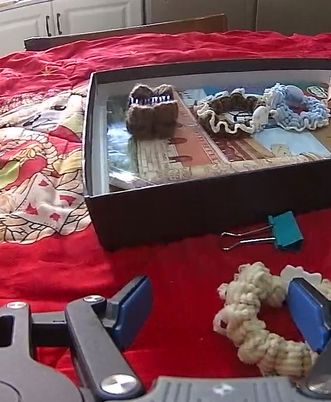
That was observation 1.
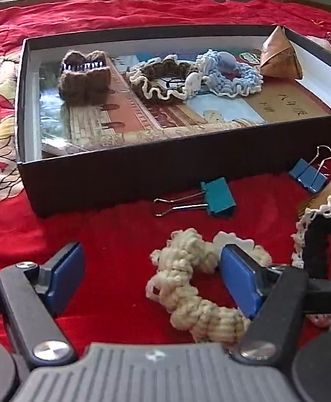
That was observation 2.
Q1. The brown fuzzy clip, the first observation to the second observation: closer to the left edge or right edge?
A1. left edge

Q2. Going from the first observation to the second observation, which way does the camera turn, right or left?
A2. right

